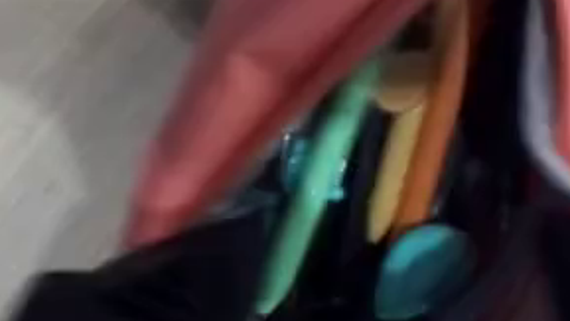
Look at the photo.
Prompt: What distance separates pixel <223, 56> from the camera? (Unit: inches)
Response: About 7.5 in.

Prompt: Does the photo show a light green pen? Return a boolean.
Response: True

